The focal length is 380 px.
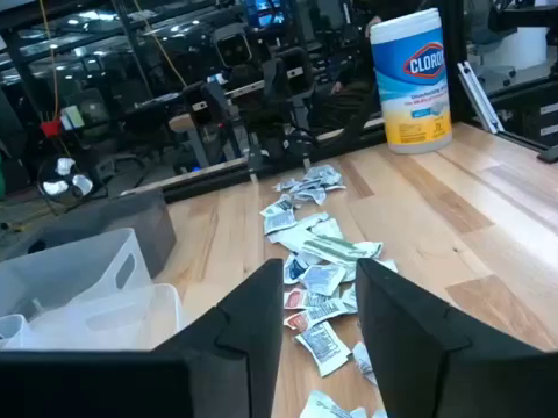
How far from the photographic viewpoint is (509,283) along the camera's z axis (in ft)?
1.021

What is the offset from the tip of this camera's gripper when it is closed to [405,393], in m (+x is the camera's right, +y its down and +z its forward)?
(0.012, 0.016, -0.036)

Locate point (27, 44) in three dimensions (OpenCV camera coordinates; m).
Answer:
(-2.773, -1.814, 4.189)

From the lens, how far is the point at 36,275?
48.3 centimetres

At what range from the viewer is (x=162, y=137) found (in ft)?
14.177

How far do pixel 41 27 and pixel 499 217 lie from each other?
200.72 inches

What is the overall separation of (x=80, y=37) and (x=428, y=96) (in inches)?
182.72

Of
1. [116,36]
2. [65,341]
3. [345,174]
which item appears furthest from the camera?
[116,36]

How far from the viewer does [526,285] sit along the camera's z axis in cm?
30.5

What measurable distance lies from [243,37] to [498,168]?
0.396 metres

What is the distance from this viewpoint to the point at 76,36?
416.1 centimetres

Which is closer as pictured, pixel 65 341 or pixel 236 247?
pixel 65 341

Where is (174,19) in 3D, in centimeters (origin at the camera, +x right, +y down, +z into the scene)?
(-113.2, -207.3, 412.8)

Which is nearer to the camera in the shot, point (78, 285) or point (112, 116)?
point (78, 285)

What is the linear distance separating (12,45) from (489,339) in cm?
541.2

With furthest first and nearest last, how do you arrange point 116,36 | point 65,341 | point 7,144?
point 7,144, point 116,36, point 65,341

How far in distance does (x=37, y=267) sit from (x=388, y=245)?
1.419 ft

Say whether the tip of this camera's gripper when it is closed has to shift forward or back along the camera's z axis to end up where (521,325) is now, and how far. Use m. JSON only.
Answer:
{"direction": "forward", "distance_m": 0.162}

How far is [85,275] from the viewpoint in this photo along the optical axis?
48.5cm

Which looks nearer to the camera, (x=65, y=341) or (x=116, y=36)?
(x=65, y=341)

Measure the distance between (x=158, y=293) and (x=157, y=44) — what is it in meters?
4.469

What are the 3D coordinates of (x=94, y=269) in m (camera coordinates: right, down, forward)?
(-0.234, 0.078, 0.480)

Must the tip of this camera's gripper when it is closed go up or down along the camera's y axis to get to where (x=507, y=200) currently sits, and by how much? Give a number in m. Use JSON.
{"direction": "up", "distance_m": 0.030}

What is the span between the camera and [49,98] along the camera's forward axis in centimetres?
431.2

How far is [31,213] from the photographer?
4.192 metres

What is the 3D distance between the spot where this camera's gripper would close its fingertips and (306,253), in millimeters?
326

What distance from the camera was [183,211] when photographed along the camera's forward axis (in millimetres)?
698
